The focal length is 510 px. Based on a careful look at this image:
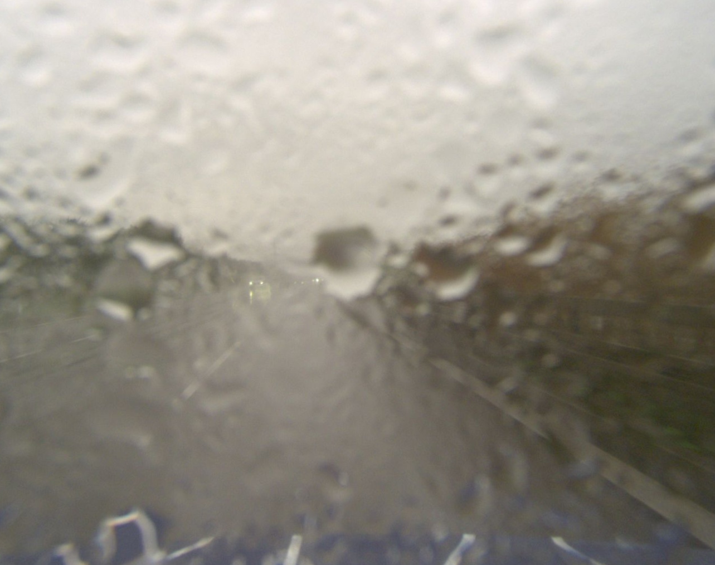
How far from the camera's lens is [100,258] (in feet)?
143

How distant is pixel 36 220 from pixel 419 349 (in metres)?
34.7

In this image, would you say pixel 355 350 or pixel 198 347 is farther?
pixel 198 347

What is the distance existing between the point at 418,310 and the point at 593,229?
815cm

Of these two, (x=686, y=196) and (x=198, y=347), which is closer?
(x=686, y=196)

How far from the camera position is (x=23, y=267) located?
32358mm

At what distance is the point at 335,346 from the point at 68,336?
8955mm

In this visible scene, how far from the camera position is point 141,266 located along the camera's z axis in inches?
2273

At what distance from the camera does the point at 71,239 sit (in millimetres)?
38203

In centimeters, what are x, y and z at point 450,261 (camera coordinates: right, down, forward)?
(219, -53, 1311)

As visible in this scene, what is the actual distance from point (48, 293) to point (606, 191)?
117 ft

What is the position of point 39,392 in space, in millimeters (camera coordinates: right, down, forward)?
(-4830, 1661, 7118)

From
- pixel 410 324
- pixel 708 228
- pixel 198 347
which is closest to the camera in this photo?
pixel 708 228

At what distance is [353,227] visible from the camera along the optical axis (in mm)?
3610

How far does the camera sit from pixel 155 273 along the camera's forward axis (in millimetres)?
59243

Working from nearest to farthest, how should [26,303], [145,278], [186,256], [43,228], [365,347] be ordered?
[365,347], [26,303], [43,228], [145,278], [186,256]

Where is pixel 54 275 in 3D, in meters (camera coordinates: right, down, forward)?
(-22.35, -0.50, 34.69)

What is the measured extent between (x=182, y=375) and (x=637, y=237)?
690 cm

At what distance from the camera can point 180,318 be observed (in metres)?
20.0

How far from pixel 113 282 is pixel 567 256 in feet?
151

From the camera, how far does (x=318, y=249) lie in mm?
3800

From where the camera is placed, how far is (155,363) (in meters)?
9.56

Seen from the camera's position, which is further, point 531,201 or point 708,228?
point 531,201
